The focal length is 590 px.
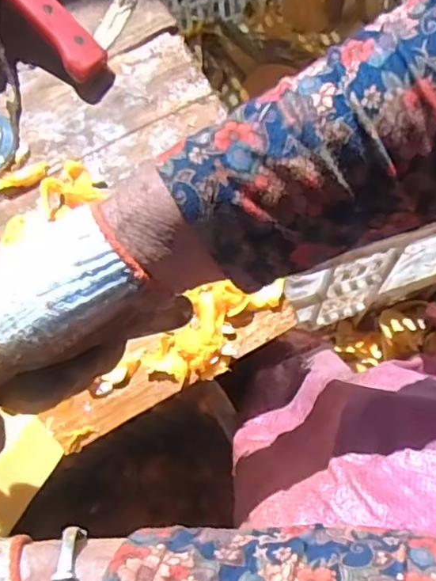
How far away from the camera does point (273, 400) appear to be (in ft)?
1.487

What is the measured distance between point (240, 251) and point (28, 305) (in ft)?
0.308

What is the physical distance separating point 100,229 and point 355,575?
7.17 inches

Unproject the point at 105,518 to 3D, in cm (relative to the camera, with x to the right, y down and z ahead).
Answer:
(-11.3, 22.9, 58.5)

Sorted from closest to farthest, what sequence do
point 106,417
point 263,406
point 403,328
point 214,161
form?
point 214,161, point 106,417, point 263,406, point 403,328

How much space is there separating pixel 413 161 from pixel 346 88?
42 mm

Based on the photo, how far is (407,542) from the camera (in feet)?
0.838

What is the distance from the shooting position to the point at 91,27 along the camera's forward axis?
1.672 feet

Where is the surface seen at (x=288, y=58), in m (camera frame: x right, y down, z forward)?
(0.099, -0.312, 0.853)

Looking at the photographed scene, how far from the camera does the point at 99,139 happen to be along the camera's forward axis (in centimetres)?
47.3

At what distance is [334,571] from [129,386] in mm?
212

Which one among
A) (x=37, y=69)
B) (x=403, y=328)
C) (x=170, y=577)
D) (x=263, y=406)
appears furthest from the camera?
(x=403, y=328)

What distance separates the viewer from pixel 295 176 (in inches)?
10.20

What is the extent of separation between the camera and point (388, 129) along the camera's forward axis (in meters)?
0.252

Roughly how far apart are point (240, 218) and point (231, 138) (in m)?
0.033

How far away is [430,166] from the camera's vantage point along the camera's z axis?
0.860 ft

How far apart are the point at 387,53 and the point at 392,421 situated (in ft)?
0.677

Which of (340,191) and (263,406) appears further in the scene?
(263,406)

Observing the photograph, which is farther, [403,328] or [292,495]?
[403,328]

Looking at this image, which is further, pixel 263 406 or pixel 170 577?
pixel 263 406

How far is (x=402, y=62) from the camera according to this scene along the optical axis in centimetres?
24.8

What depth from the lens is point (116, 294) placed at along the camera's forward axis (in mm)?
261

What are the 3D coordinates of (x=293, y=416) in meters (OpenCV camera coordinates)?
(0.055, 0.092, 0.423)
